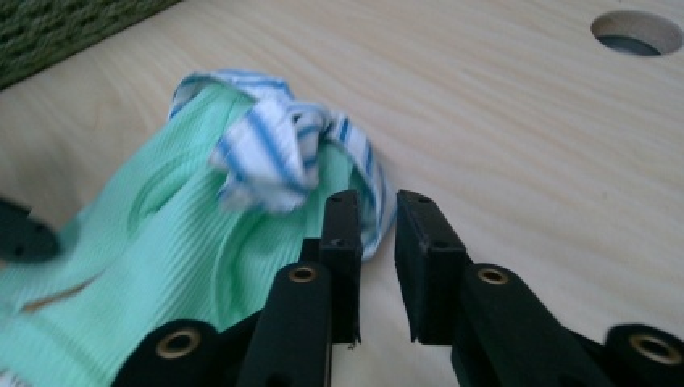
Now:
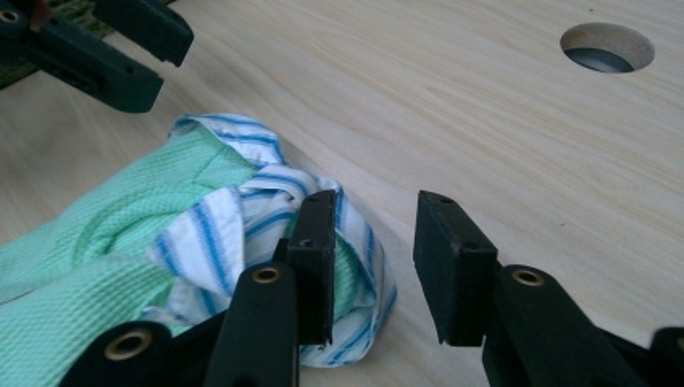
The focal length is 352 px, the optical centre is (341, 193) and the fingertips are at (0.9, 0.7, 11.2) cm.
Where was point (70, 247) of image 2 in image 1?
[122, 225]
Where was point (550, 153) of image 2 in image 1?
[588, 131]
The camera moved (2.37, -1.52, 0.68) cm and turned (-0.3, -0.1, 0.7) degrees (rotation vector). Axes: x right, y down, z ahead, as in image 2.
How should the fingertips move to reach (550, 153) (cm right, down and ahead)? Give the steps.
In image 1: (588, 131)
Lens distortion: small
Without the rotation = (588, 131) rotated by (0.3, 0.1, -0.7) degrees = (588, 126)
Shift in x = 588 - 550 = 38 px
Pixels from centre = 588 - 341 = 247 px
Depth = (focal length * move right - pixels from centre * move ahead) / shift = (352 * 2.37 - 247 * 0.68) / 38 = (834.24 - 167.96) / 38 = 666.28 / 38 = 17.5 cm
Right of the camera = (x - centre x) * depth / focal length = (550 - 341) * 17.5 / 352 = 10.4 cm
Down from the camera = (y - centre y) * depth / focal length = (153 - 193) * 17.5 / 352 = -2.0 cm
Offset = (right, down, depth) - fingertips = (10.4, -2.0, 17.5) - (0.9, 0.7, 11.2) = (9.5, -2.7, 6.3) cm
Between the fingers? no
